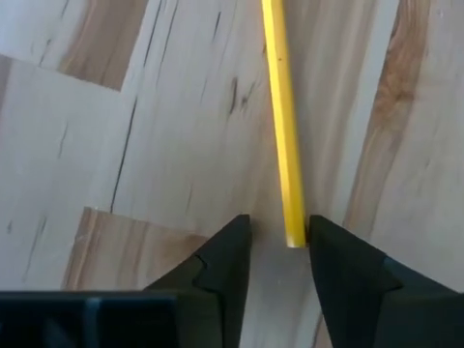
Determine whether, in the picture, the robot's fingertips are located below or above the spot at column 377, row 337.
Above.
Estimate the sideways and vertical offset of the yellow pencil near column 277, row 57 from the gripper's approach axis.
0.003m left / 0.057m up.
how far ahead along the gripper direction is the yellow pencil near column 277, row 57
0.014m.
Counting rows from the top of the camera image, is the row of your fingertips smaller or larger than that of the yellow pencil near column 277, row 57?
Larger.
